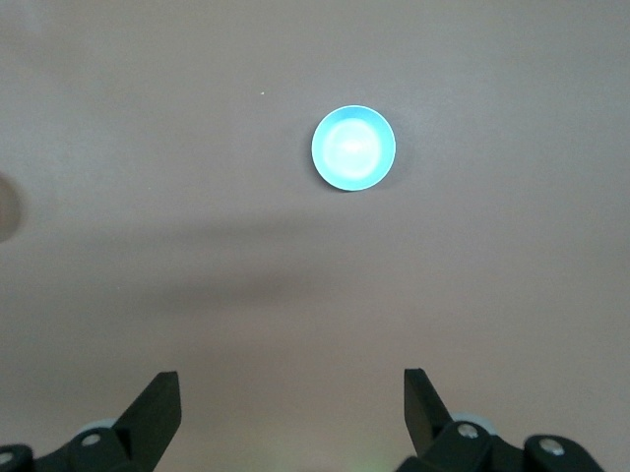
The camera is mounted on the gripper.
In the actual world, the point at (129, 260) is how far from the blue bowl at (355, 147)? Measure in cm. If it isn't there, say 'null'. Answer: They're about 41.4 cm apart.
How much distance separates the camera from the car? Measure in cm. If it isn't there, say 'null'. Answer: null
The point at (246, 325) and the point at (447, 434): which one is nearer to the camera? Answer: I'd say the point at (447, 434).
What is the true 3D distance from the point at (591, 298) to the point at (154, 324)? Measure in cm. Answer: About 73.2 cm, straight-line.
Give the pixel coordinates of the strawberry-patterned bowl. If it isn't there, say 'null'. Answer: null
